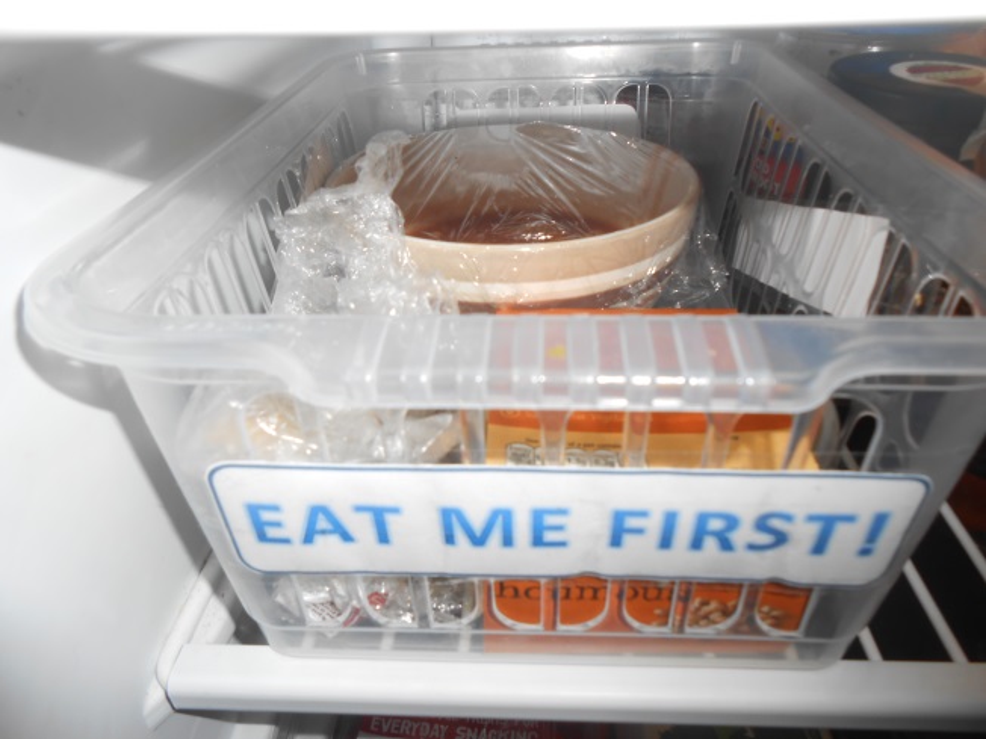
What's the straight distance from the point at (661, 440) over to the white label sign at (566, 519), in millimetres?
About 37mm apart.
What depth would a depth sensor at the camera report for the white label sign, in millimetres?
Around 274mm.
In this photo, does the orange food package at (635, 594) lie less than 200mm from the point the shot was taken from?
no
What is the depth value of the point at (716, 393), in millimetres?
245mm, roughly.
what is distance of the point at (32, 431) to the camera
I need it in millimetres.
That's 286mm.
